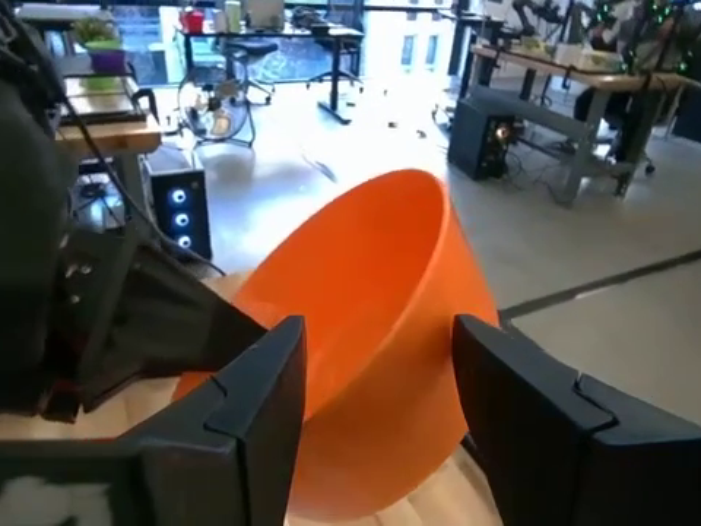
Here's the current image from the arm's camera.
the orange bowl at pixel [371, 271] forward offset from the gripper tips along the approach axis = 92 mm
